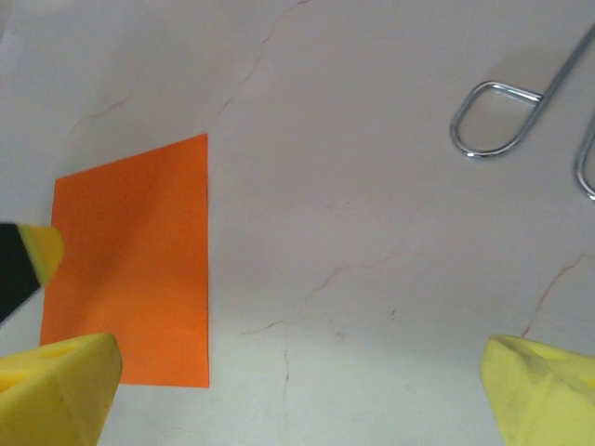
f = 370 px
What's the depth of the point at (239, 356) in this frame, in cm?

25.2 cm

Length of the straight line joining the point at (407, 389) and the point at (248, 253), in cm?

13.5 cm

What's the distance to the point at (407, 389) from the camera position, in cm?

20.5 cm

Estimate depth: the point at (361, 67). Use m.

0.253 m

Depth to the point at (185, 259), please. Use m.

0.287 m

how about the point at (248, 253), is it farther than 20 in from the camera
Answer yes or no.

no

